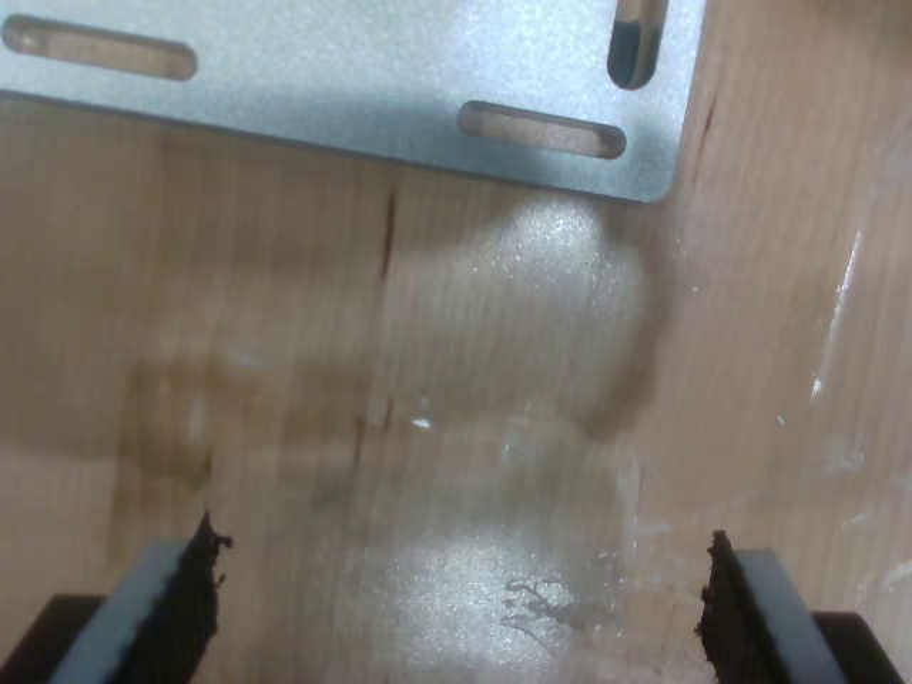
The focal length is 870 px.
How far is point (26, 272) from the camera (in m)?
0.153
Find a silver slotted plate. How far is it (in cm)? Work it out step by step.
Pixel: (365, 77)
Endpoints: (63, 100), (687, 100)
Span in the image = 687 - 63 = 624 px
Physical span ≈ 10.8 cm
Depth = focal length * physical span / span in the image = 870 * 10.8 / 624 = 15.1 cm
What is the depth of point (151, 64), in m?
0.149
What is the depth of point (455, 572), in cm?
17.2
